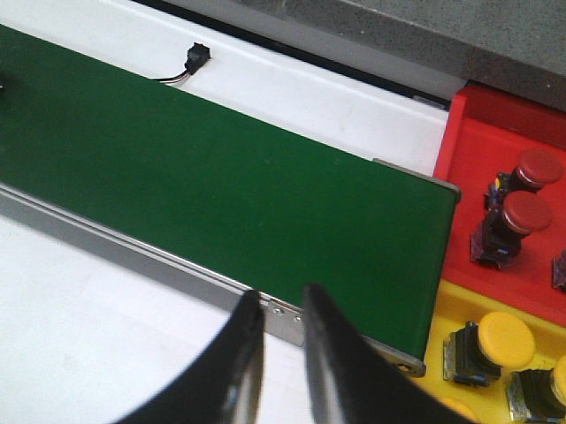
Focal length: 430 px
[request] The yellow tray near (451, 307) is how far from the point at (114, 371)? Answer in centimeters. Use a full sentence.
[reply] The 3D distance between the point at (114, 371) and the yellow tray near (451, 307) comes to 27.6 cm.
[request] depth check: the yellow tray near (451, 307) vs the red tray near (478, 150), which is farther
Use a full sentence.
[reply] Between the yellow tray near (451, 307) and the red tray near (478, 150), the one lying at greater depth is the red tray.
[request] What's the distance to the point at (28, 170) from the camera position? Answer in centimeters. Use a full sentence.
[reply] Looking through the camera, the point at (28, 170) is about 34.6 cm away.
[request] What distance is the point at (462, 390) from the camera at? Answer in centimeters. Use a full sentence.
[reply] The image puts the point at (462, 390) at a depth of 34.8 cm.
